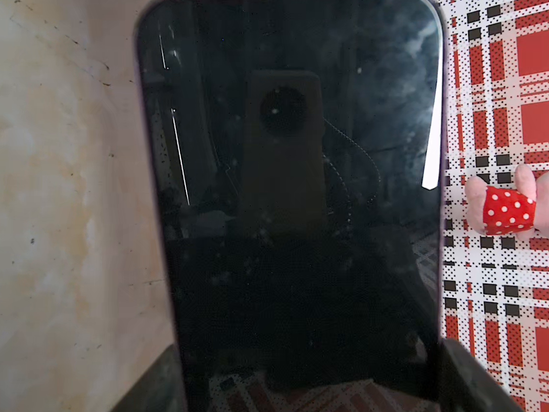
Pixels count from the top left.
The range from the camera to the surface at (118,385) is 0.23 meters.
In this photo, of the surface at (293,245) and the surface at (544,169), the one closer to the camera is the surface at (293,245).
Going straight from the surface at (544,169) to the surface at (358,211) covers 0.62 meters.
